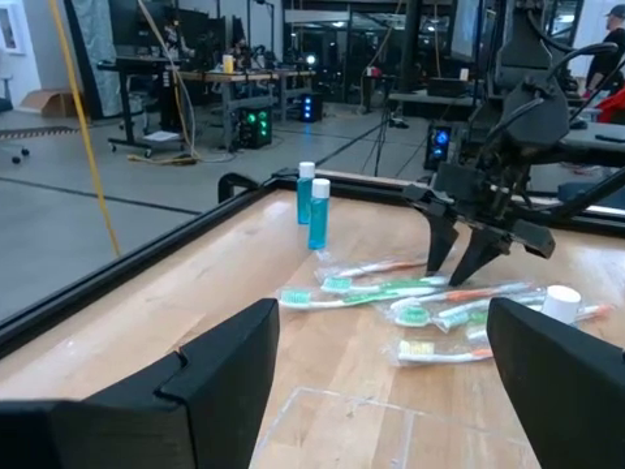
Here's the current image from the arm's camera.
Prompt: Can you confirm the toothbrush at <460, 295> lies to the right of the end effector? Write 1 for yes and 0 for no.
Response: 1

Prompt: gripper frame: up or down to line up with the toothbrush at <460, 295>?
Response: Down.

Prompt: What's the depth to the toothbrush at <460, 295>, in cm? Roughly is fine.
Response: 47 cm.

